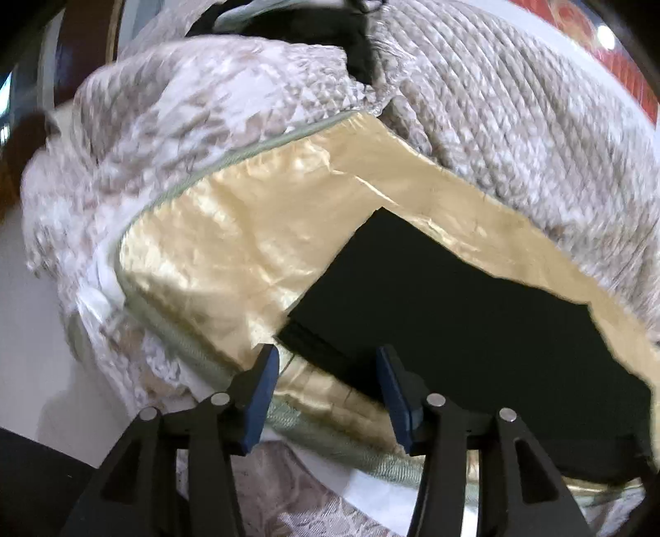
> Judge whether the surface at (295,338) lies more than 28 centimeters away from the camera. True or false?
false
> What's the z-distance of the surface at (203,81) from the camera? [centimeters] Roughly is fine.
~15 centimeters
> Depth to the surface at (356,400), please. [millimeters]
~109 millimeters
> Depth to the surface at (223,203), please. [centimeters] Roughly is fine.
~17 centimeters
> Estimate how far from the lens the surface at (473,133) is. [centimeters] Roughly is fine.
~37 centimeters
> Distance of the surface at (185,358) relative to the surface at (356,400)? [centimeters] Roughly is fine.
~8 centimeters
